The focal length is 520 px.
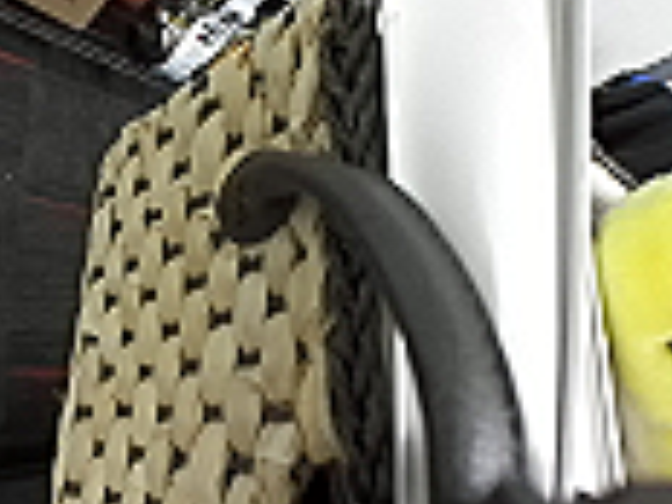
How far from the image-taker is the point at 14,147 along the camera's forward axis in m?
0.940

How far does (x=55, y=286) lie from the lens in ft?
3.010

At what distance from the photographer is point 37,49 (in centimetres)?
104.0

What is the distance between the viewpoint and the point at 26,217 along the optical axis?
0.918 metres

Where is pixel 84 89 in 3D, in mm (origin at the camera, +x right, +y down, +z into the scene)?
(-534, -344, 1091)

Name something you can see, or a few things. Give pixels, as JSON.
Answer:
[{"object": "basket", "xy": [205, 356]}]

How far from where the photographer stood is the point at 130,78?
119.2cm

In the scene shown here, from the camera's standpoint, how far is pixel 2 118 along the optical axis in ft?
3.085

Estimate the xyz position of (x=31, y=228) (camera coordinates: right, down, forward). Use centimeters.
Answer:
(-54.7, -4.2, 91.9)

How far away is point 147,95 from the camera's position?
122.5 centimetres

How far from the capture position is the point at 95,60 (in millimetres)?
1131

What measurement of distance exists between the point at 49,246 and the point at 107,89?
1.330 ft
